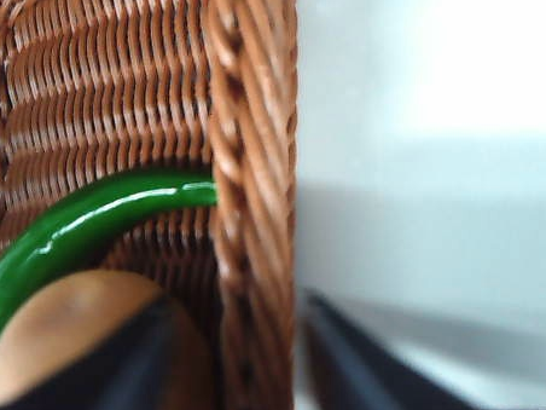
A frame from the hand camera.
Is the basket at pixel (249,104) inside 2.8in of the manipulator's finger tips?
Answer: yes
